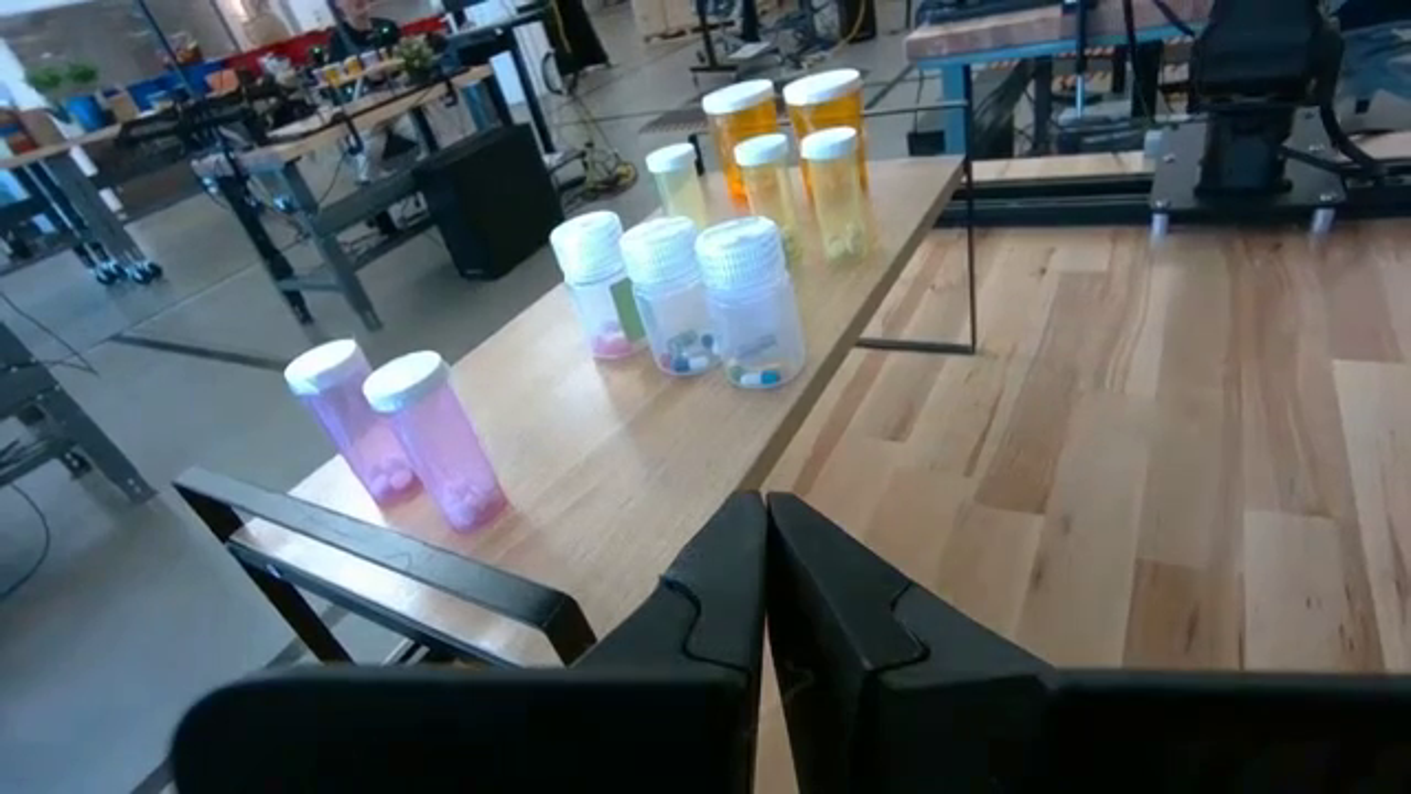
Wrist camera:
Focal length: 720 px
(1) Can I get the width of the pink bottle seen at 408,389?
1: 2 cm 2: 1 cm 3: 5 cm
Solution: 1
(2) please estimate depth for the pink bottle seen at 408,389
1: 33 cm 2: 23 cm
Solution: 2
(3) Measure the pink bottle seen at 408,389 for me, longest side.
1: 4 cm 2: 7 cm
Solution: 2
